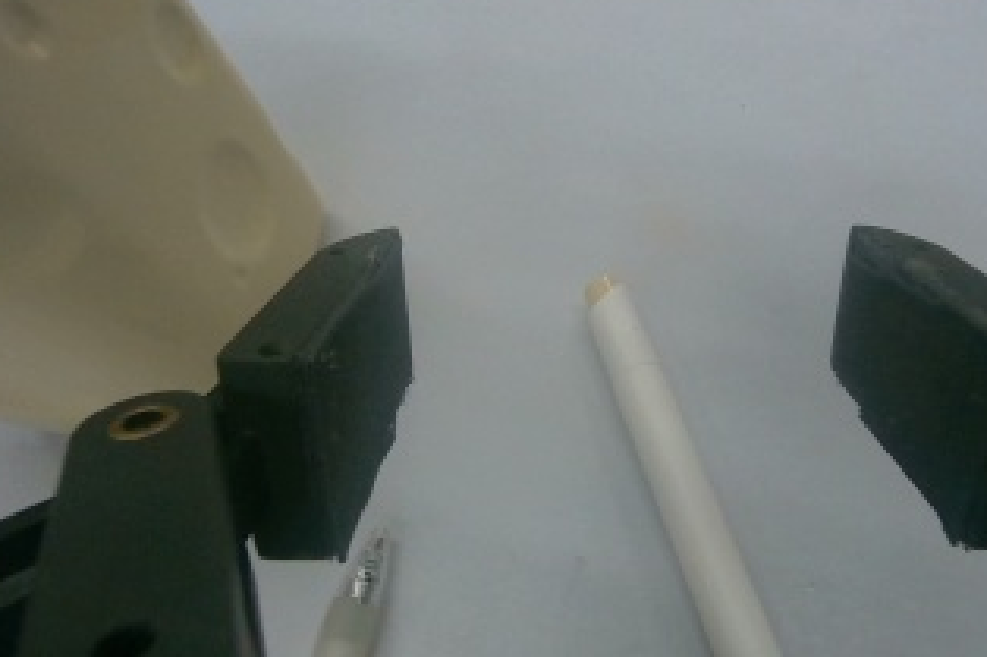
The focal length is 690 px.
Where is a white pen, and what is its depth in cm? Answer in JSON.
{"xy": [347, 620], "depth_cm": 15.3}
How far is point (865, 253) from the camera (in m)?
0.094
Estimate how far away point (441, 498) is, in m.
0.165
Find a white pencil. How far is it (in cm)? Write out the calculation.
Location: (711, 564)
Edges: (650, 483), (699, 462)
Size in the image = sqrt((699 - 650)^2 + (483 - 462)^2) = 53 px
Physical size: about 1.2 cm
Distance from the camera = focal length * physical size / size in the image = 690 * 1.2 / 53 = 15.6 cm
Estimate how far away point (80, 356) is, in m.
0.138
